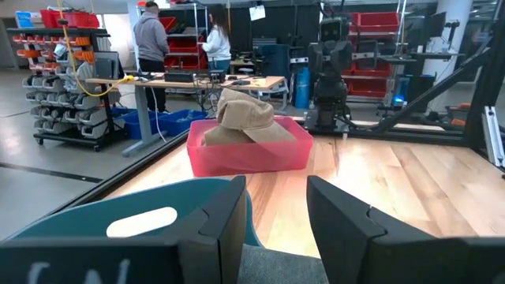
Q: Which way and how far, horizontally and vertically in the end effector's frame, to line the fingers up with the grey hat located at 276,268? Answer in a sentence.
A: Aligning the claw with the grey hat located at 276,268 in the end effector's frame takes 0.8 centimeters to the right and 11.6 centimeters down.
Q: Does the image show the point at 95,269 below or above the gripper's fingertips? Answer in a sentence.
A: The point at 95,269 appears below the gripper's fingertips in the image.
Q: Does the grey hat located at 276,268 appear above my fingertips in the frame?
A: No.
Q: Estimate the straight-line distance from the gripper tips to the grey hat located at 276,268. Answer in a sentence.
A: The straight-line distance between the gripper tips and the grey hat located at 276,268 is 13.6 centimeters.
